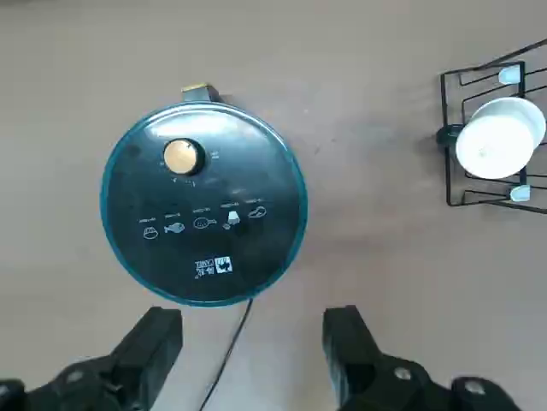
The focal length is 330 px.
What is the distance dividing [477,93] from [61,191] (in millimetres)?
750

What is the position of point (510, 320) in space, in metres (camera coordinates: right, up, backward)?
(0.442, -0.210, -0.618)

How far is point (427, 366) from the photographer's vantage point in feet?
2.088

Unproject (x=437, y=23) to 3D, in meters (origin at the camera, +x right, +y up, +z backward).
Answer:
(0.265, 0.305, -0.538)

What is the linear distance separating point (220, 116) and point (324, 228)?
1.106 ft

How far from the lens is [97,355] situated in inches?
25.55

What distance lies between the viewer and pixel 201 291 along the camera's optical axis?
34.4 centimetres

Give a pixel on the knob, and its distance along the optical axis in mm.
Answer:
(180, 157), 302 mm

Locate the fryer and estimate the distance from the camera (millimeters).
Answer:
(204,204), 329 millimeters

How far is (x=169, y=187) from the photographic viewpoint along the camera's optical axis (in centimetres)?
32.6

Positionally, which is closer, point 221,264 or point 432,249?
point 221,264

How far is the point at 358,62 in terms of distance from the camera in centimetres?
55.1

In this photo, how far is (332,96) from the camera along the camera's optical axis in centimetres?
56.1

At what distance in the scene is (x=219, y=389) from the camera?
0.655 m

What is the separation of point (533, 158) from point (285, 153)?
1.650ft

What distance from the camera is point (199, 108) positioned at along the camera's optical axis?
316 mm

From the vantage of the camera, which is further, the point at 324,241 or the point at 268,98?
the point at 324,241

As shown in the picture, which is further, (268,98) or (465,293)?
(465,293)

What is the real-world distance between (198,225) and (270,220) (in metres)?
0.072
